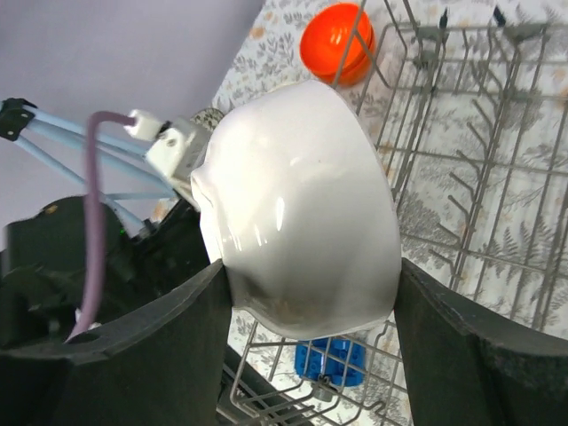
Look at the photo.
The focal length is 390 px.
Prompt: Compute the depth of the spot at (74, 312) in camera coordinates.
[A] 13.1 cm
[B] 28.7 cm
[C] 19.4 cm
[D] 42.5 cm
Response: B

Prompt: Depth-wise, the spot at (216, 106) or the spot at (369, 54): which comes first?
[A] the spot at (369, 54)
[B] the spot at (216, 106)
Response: A

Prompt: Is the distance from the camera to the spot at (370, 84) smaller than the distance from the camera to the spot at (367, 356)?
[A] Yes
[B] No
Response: B

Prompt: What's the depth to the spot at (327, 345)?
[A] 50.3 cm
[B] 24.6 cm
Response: A

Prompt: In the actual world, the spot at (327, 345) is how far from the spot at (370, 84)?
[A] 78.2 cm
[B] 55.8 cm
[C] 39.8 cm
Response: C

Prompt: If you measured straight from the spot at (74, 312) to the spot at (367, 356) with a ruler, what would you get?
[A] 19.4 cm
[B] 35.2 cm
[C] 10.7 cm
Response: B

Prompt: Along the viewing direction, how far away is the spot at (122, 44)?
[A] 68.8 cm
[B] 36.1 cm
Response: A

